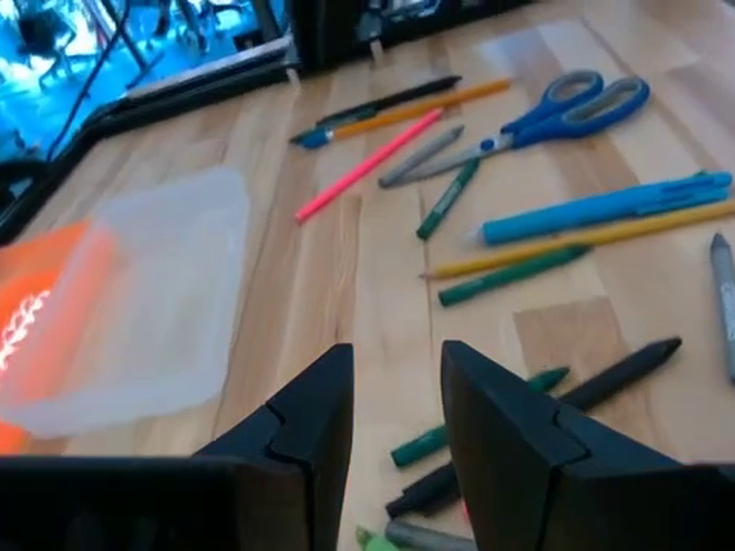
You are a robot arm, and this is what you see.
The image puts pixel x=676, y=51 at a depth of 399 millimetres.
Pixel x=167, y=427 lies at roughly 274 millimetres from the camera.
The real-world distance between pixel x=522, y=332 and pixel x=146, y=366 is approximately 230 millimetres.
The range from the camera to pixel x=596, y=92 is 374 millimetres.
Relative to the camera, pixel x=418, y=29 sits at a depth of 586 millimetres.
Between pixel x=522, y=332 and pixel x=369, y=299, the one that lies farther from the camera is pixel x=369, y=299.
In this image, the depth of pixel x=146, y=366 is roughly 312 millimetres.
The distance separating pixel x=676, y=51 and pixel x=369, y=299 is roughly 326 millimetres.
